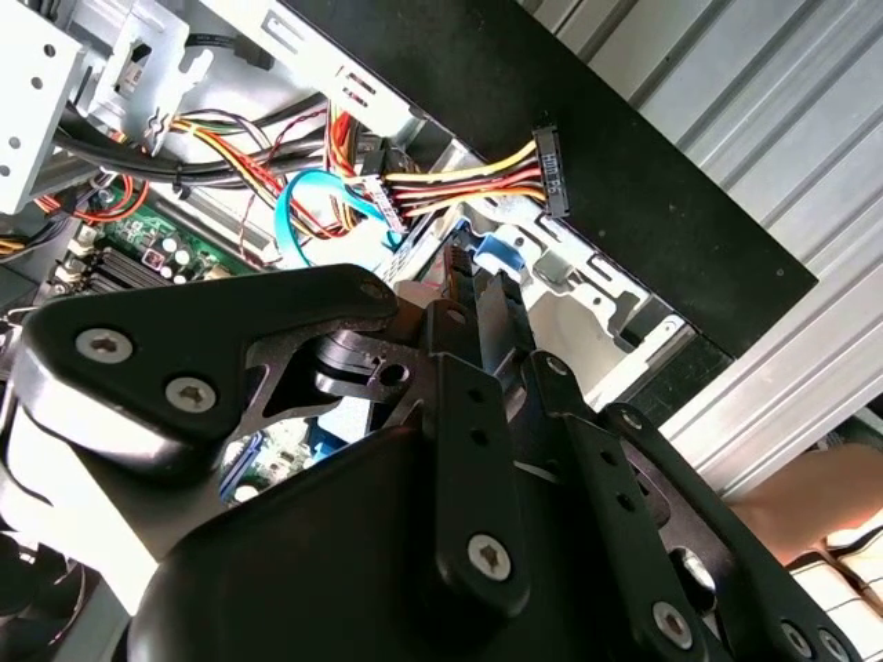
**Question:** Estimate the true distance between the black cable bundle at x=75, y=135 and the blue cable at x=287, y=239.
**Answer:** 12.2 centimeters

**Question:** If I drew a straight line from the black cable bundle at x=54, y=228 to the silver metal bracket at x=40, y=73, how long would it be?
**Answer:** 19.7 centimeters

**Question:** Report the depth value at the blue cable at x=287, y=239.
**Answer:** 17.9 centimeters

